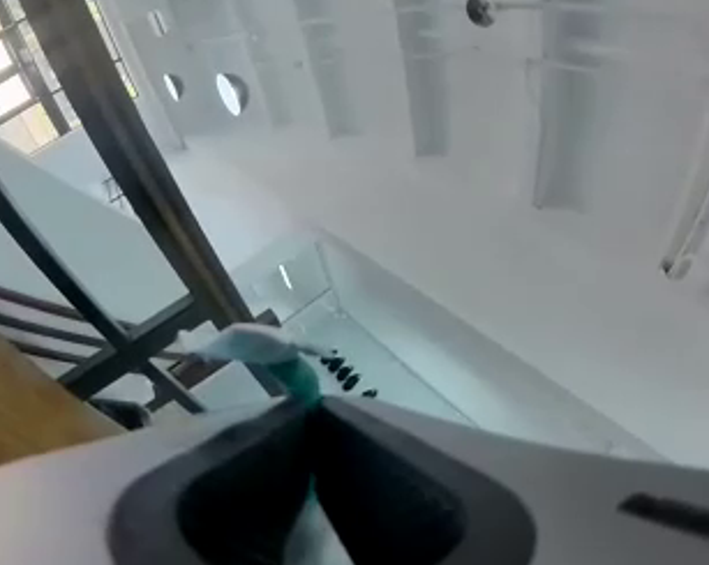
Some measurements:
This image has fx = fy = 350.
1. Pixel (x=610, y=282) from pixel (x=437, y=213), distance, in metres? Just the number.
1.56
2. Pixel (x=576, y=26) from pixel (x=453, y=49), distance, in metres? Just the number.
1.16
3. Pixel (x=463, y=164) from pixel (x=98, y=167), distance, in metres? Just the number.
6.03
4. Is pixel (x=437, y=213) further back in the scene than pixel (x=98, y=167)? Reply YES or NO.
NO.
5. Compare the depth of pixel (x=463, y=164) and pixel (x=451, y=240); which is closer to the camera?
pixel (x=451, y=240)
